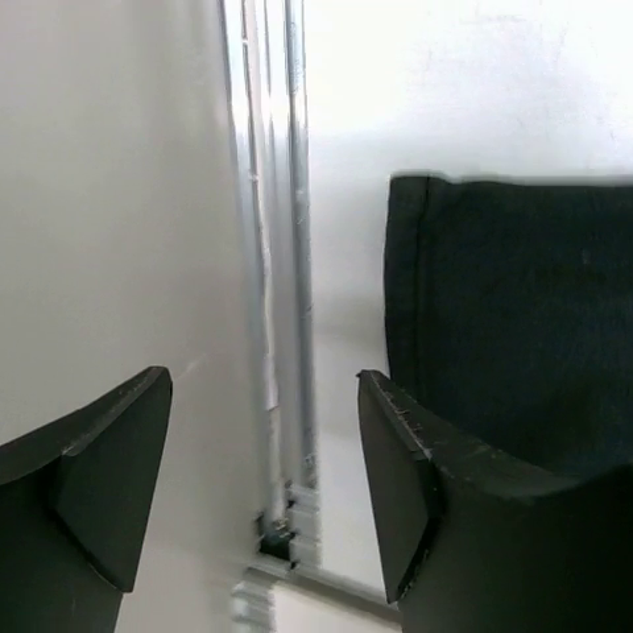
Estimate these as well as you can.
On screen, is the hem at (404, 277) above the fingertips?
yes
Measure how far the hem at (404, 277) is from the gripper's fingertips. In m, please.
0.10
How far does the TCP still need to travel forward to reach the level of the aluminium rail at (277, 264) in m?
0.12
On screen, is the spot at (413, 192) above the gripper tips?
yes
